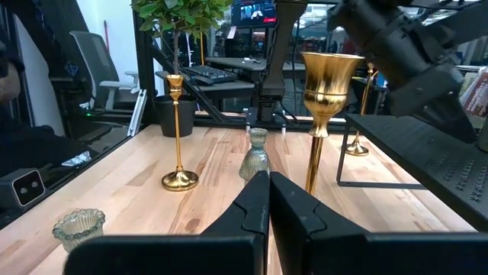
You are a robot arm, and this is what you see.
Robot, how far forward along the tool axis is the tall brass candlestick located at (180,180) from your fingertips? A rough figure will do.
around 12 inches

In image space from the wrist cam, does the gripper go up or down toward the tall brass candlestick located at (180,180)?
down

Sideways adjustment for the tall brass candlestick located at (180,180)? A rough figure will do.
5 inches to the left

